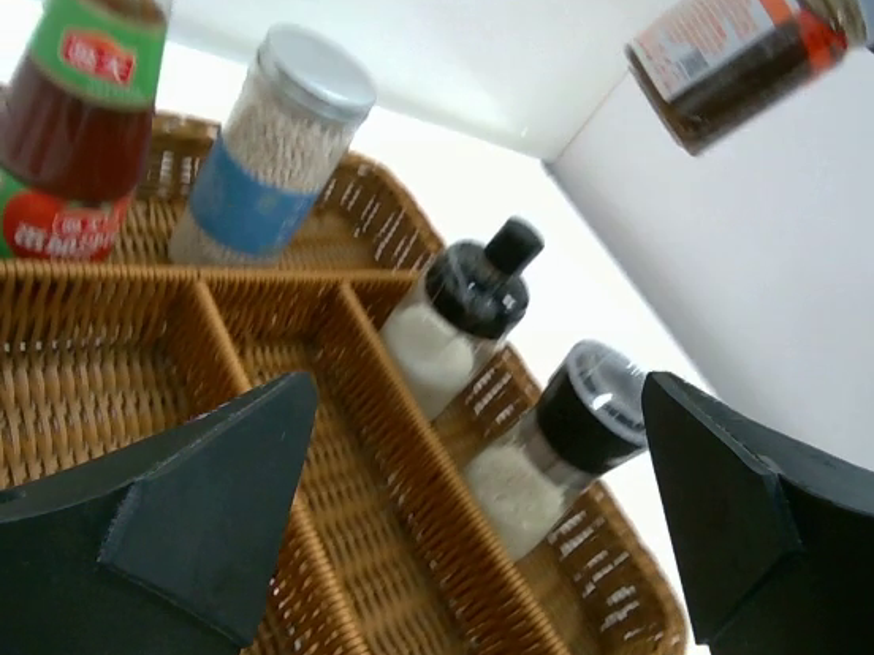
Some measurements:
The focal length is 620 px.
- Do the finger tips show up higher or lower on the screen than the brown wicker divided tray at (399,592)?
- higher
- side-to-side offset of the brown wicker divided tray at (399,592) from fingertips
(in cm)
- 4.2 centimetres left
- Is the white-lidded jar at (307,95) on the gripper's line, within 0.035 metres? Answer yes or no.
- no
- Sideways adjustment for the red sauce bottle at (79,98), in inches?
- 5.7 inches left
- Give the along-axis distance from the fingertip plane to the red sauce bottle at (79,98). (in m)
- 0.117 metres
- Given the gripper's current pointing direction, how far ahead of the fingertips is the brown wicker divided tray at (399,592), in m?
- 0.006 metres
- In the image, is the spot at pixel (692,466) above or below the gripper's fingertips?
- below
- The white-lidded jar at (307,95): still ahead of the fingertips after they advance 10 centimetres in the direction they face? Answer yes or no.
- yes
